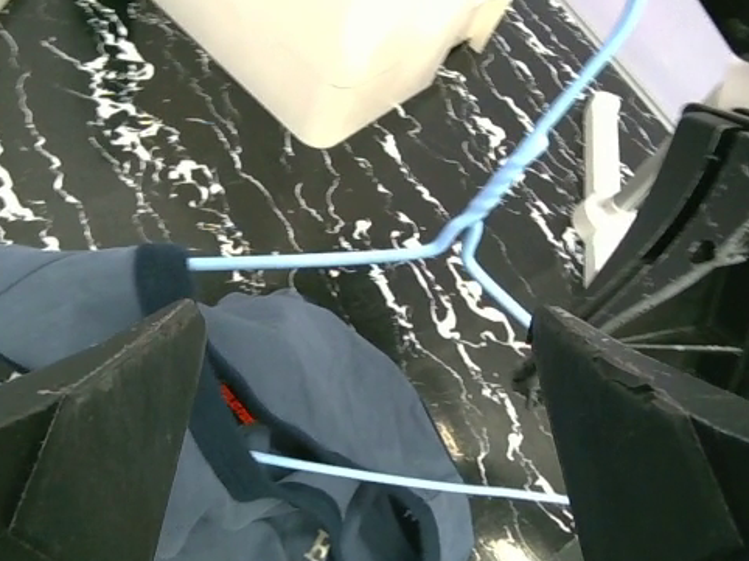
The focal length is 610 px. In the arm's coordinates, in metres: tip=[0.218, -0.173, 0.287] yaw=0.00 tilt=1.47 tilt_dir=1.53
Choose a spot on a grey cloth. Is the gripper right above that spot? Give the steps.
Grey cloth: pixel (254, 535)
Going straight down, the gripper lands at: (229, 511)
Gap right in the picture ≈ 0.012 m
Gap up in the picture ≈ -0.017 m
Picture right, in the arm's axes = (cos(yaw), sin(yaw)) = (cos(0.00), sin(0.00)) = (1.000, 0.000)
Picture up, in the arm's axes = (-sin(yaw), cos(yaw)) = (0.000, 1.000)
Move = gap right · picture right + gap up · picture up = 0.012 · (1.000, 0.000) + (-0.017) · (0.000, 1.000) = (0.012, -0.017) m
Goal = tip + move = (0.218, -0.173) + (0.012, -0.017) = (0.230, -0.190) m
Length of the move = √(0.012² + (-0.017)²) = 0.021 m
Lined up (within 0.02 m)? 0.021 ≥ 0.02, so no
